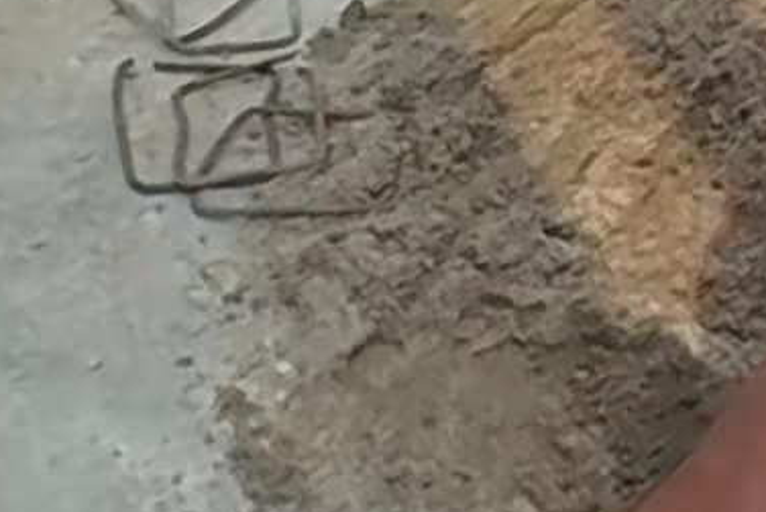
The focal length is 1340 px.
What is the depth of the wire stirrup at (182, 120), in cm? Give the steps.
Edges: (113, 126), (327, 126)
Physical span ≈ 10.9 cm
Apparent span = 327 - 113 = 214 px
Depth = focal length × physical span / apparent span = 1340 × 10.9 / 214 = 68.3 cm
